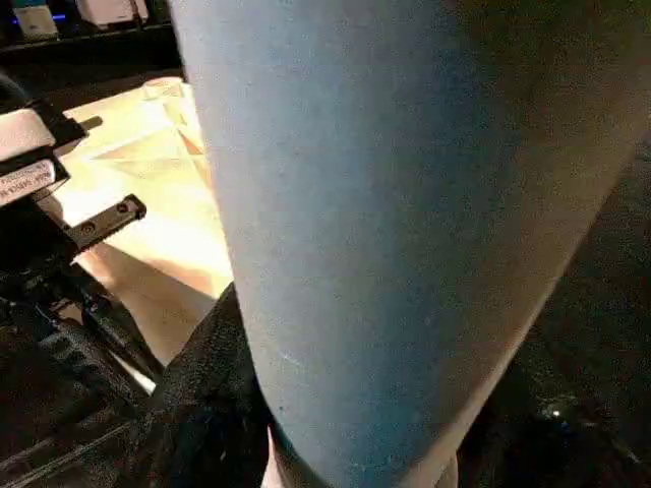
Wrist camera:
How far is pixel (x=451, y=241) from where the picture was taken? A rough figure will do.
approx. 5 centimetres
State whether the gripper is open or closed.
The gripper's jaws can't be made out clearly enough to tell.
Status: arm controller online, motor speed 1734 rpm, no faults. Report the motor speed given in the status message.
1734 rpm
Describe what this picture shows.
A large, smooth blue-grey object that narrows towards the bottom fills the middle of the view, with black mechanical parts and a brightly lit tan surface on the left.
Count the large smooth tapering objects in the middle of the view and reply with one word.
One
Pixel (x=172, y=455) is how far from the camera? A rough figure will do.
approx. 6 centimetres
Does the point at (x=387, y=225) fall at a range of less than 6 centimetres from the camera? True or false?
true
